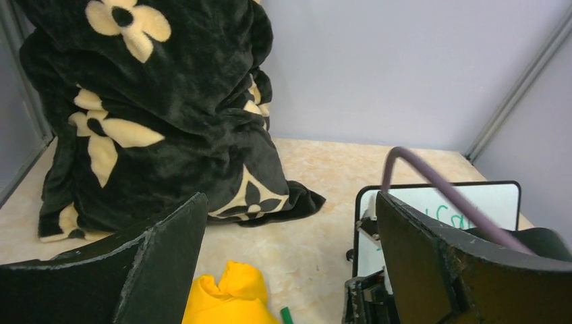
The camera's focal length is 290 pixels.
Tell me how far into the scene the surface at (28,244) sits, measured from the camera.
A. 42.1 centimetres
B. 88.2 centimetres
A
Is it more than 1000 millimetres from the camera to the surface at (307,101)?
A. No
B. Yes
A
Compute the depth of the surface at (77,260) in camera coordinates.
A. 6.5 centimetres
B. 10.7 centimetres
A
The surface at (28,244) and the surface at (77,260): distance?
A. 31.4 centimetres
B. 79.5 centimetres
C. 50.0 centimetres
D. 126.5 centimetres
C
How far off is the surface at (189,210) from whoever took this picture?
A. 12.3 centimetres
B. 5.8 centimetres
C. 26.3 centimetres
A
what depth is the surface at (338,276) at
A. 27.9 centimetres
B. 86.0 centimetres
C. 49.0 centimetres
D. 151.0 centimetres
C
